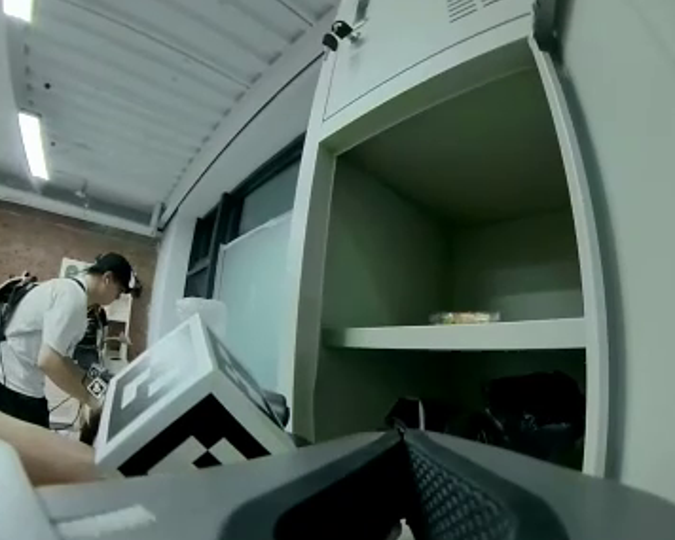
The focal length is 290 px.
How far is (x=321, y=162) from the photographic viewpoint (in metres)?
0.321

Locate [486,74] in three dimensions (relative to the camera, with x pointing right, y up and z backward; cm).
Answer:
(11.4, 16.6, -19.2)

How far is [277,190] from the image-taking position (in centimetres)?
227.2

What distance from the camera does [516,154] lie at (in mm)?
294

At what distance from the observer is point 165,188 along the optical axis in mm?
3433

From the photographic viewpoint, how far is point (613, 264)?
96 mm

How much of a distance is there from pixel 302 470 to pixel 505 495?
0.057m

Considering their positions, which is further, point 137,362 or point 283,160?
point 283,160

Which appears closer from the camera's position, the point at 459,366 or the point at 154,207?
the point at 459,366

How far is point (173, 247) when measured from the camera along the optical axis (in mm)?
3388

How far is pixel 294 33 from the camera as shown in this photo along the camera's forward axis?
1520 millimetres

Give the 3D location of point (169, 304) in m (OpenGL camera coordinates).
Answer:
(-1.989, -0.372, -3.265)

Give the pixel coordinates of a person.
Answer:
(36, 342)

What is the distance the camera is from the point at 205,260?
9.718 feet

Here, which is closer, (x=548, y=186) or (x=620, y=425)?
(x=620, y=425)

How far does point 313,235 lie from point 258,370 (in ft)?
5.769

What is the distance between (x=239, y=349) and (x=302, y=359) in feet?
6.654

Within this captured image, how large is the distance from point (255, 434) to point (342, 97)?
0.337 m
